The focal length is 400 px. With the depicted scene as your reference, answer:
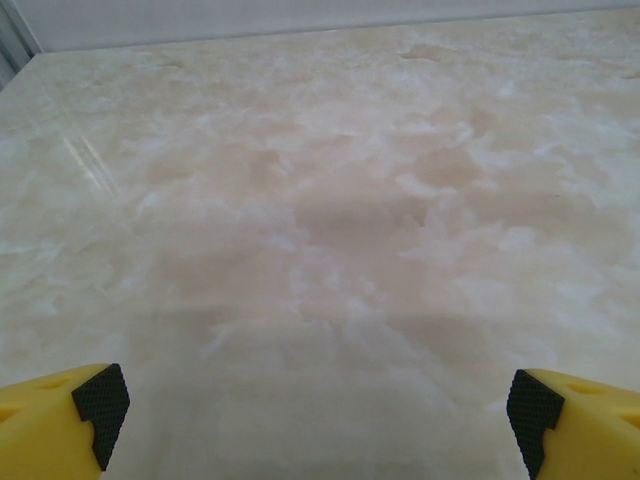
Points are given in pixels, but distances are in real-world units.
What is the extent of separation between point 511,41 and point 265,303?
305mm

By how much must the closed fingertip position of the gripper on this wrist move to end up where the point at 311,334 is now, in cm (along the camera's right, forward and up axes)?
(-0.2, 7.9, -0.6)

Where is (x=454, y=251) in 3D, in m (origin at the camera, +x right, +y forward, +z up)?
(0.070, 0.195, -0.004)

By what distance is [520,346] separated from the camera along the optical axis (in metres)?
0.16

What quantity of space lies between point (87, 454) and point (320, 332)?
4.13 inches

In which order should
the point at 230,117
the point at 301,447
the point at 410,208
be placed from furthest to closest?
the point at 230,117 → the point at 410,208 → the point at 301,447

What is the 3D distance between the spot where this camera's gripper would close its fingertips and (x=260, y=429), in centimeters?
7.0

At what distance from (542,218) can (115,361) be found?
0.22 m

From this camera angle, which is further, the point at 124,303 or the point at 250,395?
the point at 124,303

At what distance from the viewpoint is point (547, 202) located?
0.688 ft

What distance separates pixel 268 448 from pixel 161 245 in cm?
12.0

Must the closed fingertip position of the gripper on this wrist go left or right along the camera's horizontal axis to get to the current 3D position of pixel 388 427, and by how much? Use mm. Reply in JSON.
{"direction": "right", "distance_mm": 27}

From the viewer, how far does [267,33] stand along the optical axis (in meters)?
0.38

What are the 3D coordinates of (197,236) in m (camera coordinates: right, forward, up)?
(-0.063, 0.214, 0.004)

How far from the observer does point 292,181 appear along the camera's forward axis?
23.6 centimetres

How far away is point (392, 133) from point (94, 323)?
20.4cm

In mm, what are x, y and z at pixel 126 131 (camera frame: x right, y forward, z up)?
(-136, 284, 81)

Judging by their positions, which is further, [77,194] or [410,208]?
[77,194]

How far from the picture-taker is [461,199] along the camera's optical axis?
0.22 metres

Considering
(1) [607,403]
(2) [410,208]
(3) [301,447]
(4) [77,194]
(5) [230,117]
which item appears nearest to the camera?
(1) [607,403]

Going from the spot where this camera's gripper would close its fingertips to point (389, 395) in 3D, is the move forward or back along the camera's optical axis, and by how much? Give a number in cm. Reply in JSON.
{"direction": "forward", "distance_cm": 6.0}

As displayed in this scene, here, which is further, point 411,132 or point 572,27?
point 572,27

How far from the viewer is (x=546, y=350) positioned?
0.524 feet

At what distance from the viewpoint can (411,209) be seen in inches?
8.44

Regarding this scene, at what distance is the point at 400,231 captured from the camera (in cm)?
20.6

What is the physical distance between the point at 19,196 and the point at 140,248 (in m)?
0.11

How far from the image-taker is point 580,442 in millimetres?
70
